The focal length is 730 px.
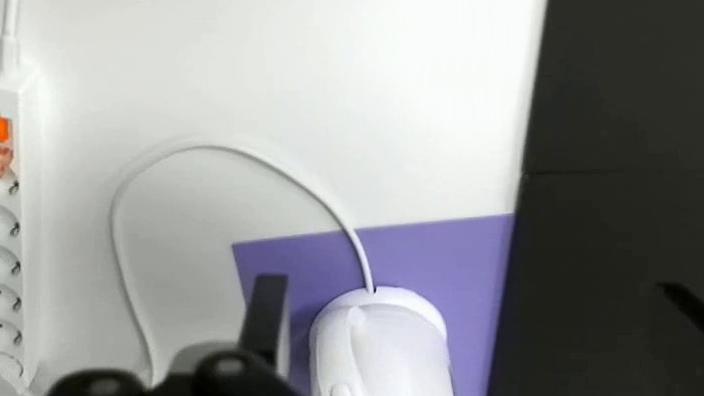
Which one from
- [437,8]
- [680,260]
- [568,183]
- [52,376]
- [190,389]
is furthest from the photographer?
[52,376]

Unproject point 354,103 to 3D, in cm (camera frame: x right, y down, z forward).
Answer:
(0.2, -7.6, 59.3)

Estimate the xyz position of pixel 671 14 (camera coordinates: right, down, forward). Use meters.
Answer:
(0.240, -0.138, 0.563)

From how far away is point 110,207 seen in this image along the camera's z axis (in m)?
0.64

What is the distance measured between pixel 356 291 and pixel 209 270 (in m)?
0.14

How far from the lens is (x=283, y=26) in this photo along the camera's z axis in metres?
0.56

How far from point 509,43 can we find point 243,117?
218 mm

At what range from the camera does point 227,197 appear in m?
0.64

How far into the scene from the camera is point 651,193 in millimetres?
646

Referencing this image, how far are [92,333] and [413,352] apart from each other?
1.063 ft

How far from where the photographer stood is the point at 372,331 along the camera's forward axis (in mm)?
631

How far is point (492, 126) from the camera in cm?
60.8

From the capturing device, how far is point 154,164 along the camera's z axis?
61.6 centimetres

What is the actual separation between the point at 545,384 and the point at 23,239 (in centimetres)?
53.1

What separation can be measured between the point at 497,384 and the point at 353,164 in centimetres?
30.6

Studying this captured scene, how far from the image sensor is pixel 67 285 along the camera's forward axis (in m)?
0.68

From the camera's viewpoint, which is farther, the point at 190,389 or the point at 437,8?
the point at 437,8

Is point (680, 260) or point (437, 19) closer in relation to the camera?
point (437, 19)

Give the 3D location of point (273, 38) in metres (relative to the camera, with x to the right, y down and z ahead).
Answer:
(-0.060, -0.122, 0.563)

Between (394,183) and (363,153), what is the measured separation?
4.0 centimetres

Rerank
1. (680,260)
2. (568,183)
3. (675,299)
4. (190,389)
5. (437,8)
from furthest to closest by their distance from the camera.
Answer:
(680,260), (568,183), (437,8), (675,299), (190,389)

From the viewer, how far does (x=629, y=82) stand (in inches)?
23.24

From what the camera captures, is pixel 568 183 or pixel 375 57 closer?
pixel 375 57
